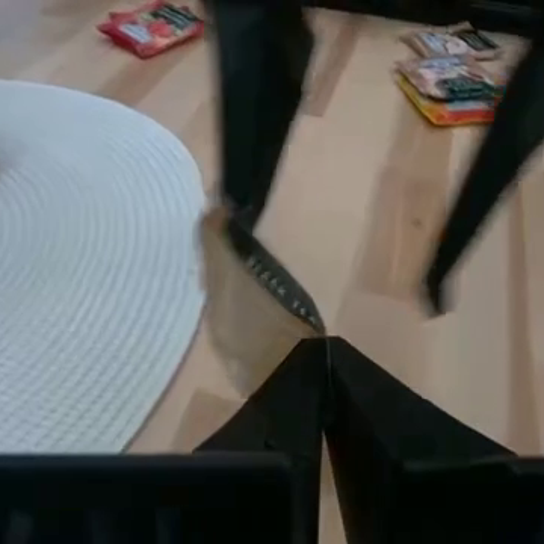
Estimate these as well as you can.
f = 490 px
Which edge of the photo, right or left, is the red sachet at (150,29) farther from?
Right.
Coming at the red sachet at (150,29) from the side opposite the gripper: is that from the right or left in the image?
Left.
